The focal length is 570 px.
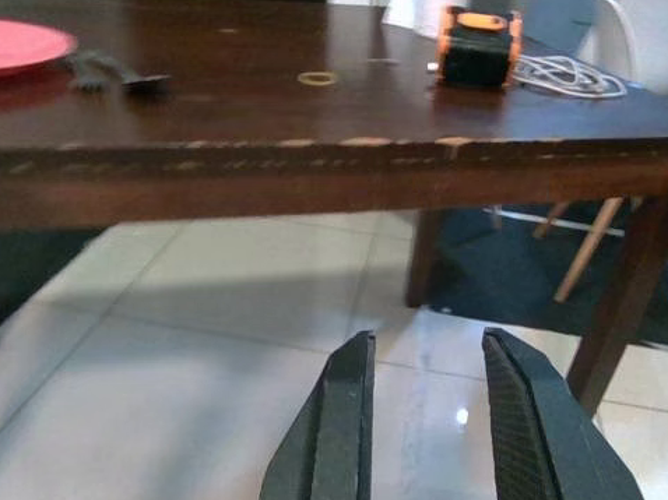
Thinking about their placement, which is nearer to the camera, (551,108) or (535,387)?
(535,387)

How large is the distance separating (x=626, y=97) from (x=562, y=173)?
0.212 metres

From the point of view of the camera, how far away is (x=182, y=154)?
17.22 inches

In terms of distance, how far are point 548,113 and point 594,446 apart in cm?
55.9

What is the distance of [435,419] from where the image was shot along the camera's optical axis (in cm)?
104.8

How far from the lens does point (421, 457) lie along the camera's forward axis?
3.204 ft

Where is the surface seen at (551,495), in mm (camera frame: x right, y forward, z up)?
(27, 66, -31)

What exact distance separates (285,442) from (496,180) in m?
0.479

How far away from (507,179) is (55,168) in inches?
15.21

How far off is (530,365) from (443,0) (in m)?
0.858

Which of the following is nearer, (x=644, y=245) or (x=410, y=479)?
(x=644, y=245)

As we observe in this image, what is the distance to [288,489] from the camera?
0.069 m

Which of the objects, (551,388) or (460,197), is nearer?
(551,388)

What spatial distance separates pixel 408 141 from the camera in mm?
467

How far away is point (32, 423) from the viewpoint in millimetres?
1017

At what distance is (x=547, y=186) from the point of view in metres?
0.543

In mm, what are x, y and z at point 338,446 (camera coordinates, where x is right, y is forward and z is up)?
(1, 73, -26)

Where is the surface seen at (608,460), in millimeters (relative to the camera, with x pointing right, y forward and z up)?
(37, 70, -28)

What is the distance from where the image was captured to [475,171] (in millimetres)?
506

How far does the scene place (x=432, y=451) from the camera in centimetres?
98.8

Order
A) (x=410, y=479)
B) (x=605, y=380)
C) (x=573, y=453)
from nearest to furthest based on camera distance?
(x=573, y=453) < (x=605, y=380) < (x=410, y=479)

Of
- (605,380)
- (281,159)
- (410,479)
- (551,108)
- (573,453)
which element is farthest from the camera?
(410,479)

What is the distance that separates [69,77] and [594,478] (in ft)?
1.945
